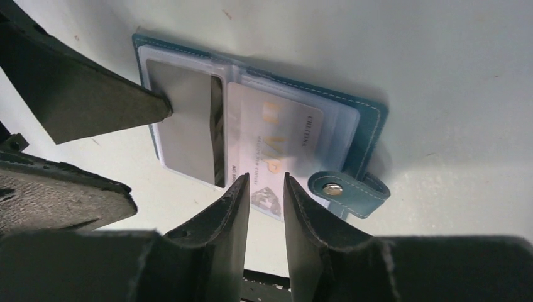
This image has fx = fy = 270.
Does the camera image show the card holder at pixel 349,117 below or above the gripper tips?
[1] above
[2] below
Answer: [1]
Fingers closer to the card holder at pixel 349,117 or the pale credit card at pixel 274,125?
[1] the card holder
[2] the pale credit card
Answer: [2]
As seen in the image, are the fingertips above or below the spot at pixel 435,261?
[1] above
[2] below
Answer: [1]
